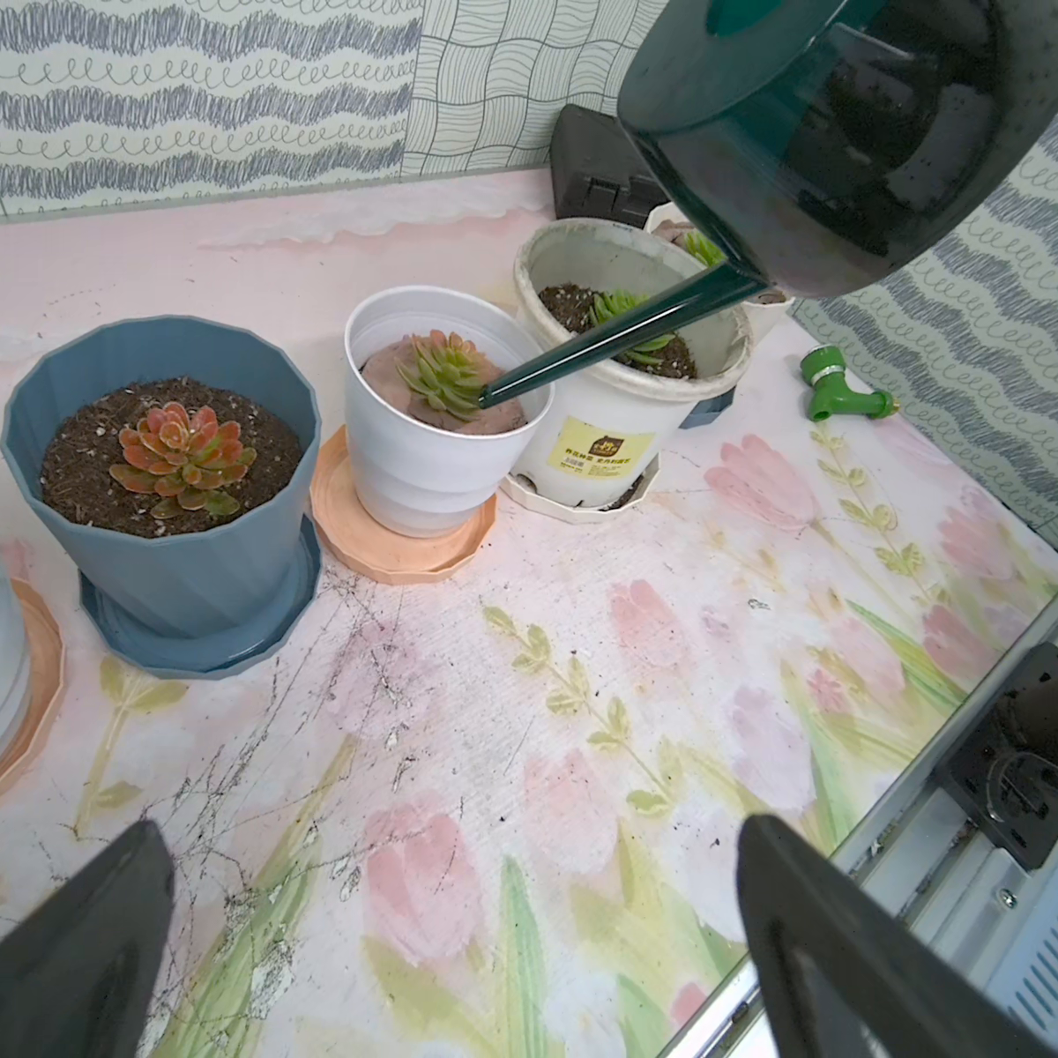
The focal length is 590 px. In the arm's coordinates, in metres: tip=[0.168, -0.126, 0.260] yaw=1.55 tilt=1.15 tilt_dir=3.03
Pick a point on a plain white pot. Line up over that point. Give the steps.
Plain white pot: at (414, 478)
Spot straight below the gripper: (358, 963)
Error right in the image ≈ 0.008 m
Error up in the image ≈ 0.214 m
Image right, in the arm's axes = (cos(yaw), sin(yaw)) = (cos(1.55), sin(1.55)) = (0.021, 1.000)
Image up, in the arm's axes = (-sin(yaw), cos(yaw)) = (-1.000, 0.021)
Move = error right * image right + error up * image up = 0.008 * (0.021, 1.000) + 0.214 * (-1.000, 0.021) = (-0.214, 0.012) m
New position = tip + move = (0.168, -0.126) + (-0.214, 0.012) = (-0.046, -0.114) m
Distance to move = sqrt((-0.214)^2 + 0.012^2) = 0.214 m
Lined up before moving (within 0.02 m)? 0.214 >= 0.02, so no
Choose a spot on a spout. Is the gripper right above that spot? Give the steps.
Spout: at (617, 346)
Spot straight below the gripper: (358, 963)
Error right in the image ≈ 0.109 m
Error up in the image ≈ 0.253 m
Image right, in the arm's axes = (cos(yaw), sin(yaw)) = (cos(1.55), sin(1.55)) = (0.021, 1.000)
Image up, in the arm's axes = (-sin(yaw), cos(yaw)) = (-1.000, 0.021)
Move = error right * image right + error up * image up = 0.109 * (0.021, 1.000) + 0.253 * (-1.000, 0.021) = (-0.251, 0.114) m
New position = tip + move = (0.168, -0.126) + (-0.251, 0.114) = (-0.083, -0.012) m
Distance to move = sqrt((-0.251)^2 + 0.114^2) = 0.276 m
Lined up (within 0.02 m)? 0.276 >= 0.02, so no
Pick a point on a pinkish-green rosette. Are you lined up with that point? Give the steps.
Pinkish-green rosette: at (445, 372)
Spot straight below the gripper: (358, 963)
Error right in the image ≈ 0.020 m
Error up in the image ≈ 0.263 m
Image right, in the arm's axes = (cos(yaw), sin(yaw)) = (cos(1.55), sin(1.55)) = (0.021, 1.000)
Image up, in the arm's axes = (-sin(yaw), cos(yaw)) = (-1.000, 0.021)
Move = error right * image right + error up * image up = 0.020 * (0.021, 1.000) + 0.263 * (-1.000, 0.021) = (-0.263, 0.026) m
New position = tip + move = (0.168, -0.126) + (-0.263, 0.026) = (-0.095, -0.100) m
Distance to move = sqrt((-0.263)^2 + 0.026^2) = 0.264 m
Lined up (within 0.02 m)? 0.264 >= 0.02, so no
